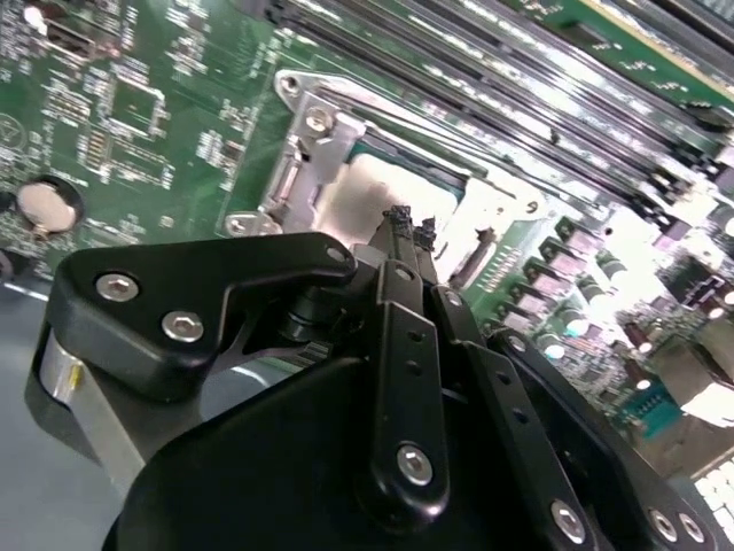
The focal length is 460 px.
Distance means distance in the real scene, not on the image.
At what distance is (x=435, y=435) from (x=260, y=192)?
12.1 cm

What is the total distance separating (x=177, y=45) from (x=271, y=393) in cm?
12.1

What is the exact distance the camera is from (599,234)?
17.0cm

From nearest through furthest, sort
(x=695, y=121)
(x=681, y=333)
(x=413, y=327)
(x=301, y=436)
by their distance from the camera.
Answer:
(x=301, y=436), (x=413, y=327), (x=695, y=121), (x=681, y=333)

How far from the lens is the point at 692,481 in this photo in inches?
7.39

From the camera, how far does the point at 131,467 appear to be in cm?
6.4

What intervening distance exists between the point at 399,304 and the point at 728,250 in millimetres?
150

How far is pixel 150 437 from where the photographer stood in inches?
2.56

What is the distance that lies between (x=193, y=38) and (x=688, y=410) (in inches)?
8.78

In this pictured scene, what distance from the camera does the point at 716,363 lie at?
0.592ft

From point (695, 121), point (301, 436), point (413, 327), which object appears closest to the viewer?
point (301, 436)

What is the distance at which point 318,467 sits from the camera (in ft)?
0.21

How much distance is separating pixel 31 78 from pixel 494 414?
0.17 meters

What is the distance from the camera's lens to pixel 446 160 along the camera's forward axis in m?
0.15

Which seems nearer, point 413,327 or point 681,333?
point 413,327

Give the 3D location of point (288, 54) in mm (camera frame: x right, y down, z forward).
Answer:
(-24, -68, 141)

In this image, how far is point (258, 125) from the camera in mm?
153

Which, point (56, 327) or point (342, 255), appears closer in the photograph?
point (56, 327)

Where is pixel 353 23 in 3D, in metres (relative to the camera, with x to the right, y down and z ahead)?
(-0.003, -0.074, 0.134)

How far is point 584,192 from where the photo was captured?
6.31 inches

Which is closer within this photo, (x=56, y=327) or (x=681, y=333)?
(x=56, y=327)

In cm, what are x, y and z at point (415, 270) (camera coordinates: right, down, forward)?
(1.5, -0.1, 13.3)
